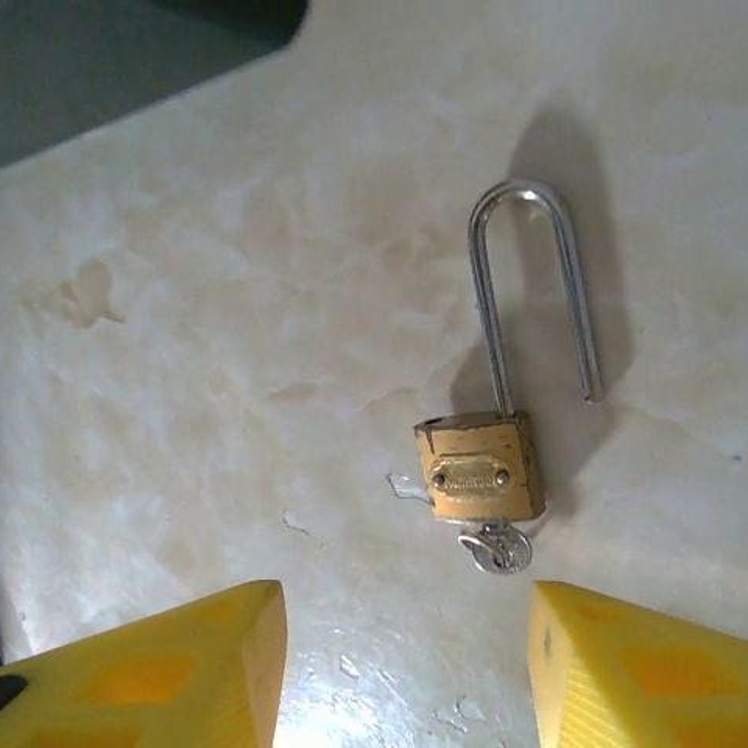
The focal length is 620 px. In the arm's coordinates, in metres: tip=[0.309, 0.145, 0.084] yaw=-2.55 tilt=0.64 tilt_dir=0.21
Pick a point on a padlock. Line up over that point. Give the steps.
Padlock: pixel (476, 455)
Going straight down, the gripper lands at: (568, 470)
Error right in the image ≈ -0.019 m
Error up in the image ≈ 0.003 m
Image right, in the arm's axes = (cos(yaw), sin(yaw)) = (cos(-2.55), sin(-2.55)) = (-0.830, -0.558)
Image up, in the arm's axes = (-sin(yaw), cos(yaw)) = (0.558, -0.830)
Move = error right * image right + error up * image up = -0.019 * (-0.830, -0.558) + 0.003 * (0.558, -0.830) = (0.017, 0.008) m
Goal = tip + move = (0.309, 0.145) + (0.017, 0.008) = (0.326, 0.153) m
Length of the move = sqrt(0.017^2 + 0.008^2) = 0.019 m
Lined up before the move (within 0.02 m)? 0.019 < 0.02, so yes
